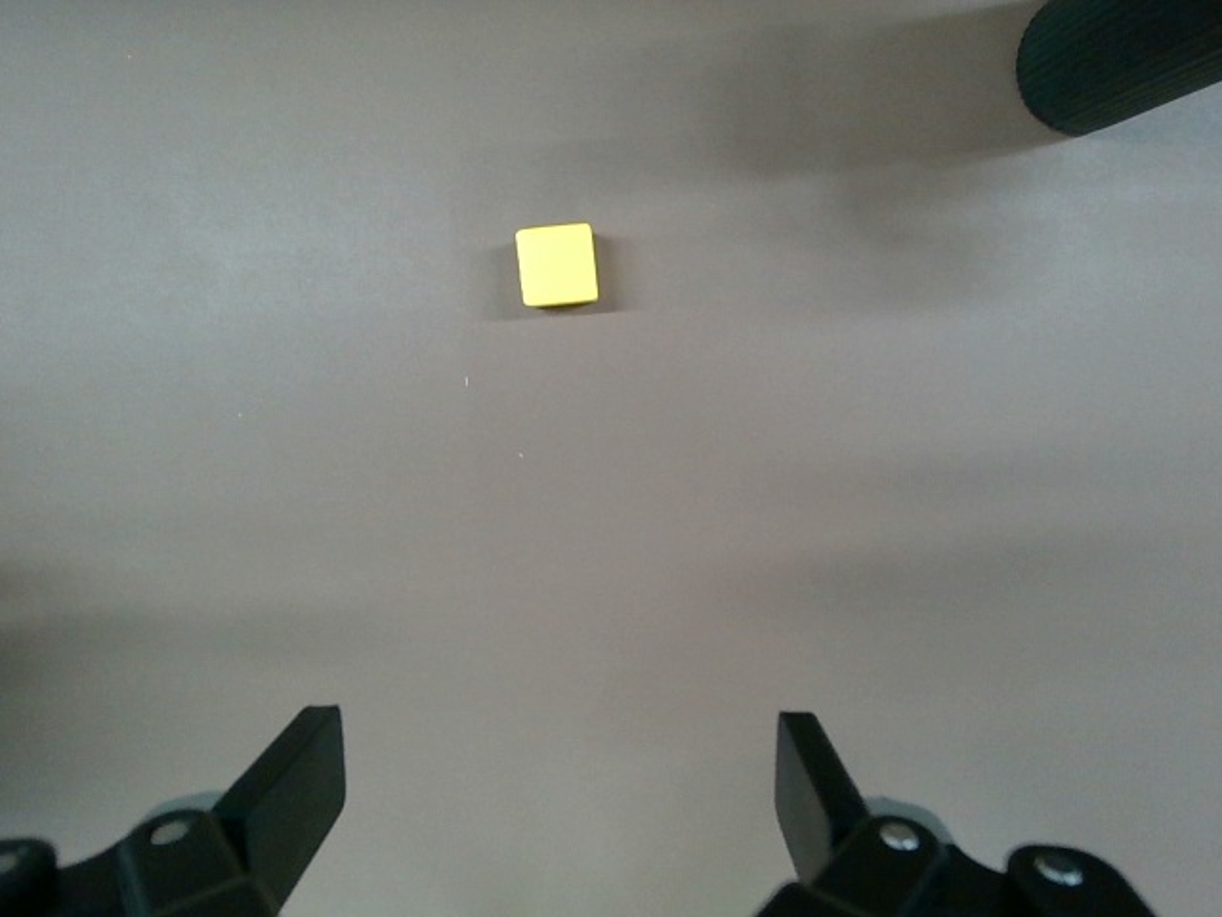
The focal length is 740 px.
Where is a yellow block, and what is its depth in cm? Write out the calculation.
Location: (558, 268)
Endpoints: (553, 225), (561, 305)
Size in pixels = √((561 − 553)² + (305 − 225)²) = 80 px
Real size ≈ 5.2 cm
Distance from the camera = focal length × real size ÷ size in pixels = 740 × 5.2 ÷ 80 = 48.1 cm
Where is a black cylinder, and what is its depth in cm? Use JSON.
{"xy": [1100, 62], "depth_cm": 42.3}
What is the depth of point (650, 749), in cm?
60.4
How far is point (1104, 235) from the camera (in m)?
0.531
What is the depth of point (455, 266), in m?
0.533
